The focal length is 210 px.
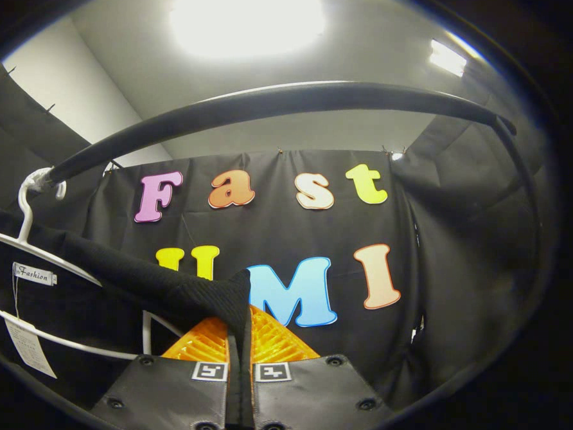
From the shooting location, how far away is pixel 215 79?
150.3 centimetres

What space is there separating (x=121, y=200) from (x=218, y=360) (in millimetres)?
1236

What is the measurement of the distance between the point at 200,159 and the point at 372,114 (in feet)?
6.65

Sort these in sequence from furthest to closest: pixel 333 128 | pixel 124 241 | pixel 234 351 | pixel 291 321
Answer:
pixel 333 128, pixel 124 241, pixel 291 321, pixel 234 351

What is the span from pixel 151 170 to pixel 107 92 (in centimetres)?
163.7

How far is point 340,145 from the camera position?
2.50 metres

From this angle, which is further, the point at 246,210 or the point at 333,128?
the point at 333,128

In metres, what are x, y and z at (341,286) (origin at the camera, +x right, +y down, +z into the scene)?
(0.215, 0.293, 0.708)

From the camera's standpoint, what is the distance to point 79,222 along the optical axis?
28.62 inches

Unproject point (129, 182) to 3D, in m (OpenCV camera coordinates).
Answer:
(-0.935, -0.231, 0.968)

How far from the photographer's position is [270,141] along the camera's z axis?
243.1 centimetres

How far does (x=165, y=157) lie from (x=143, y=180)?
160.5 cm

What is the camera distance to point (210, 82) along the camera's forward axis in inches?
60.34

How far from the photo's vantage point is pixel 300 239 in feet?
2.71

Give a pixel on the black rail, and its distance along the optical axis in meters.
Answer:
[279, 103], 0.086 meters

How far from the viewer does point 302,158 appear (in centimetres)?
111.9

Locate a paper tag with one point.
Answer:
(29, 347)

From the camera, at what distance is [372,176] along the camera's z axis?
1.01 metres

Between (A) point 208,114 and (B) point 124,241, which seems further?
(B) point 124,241
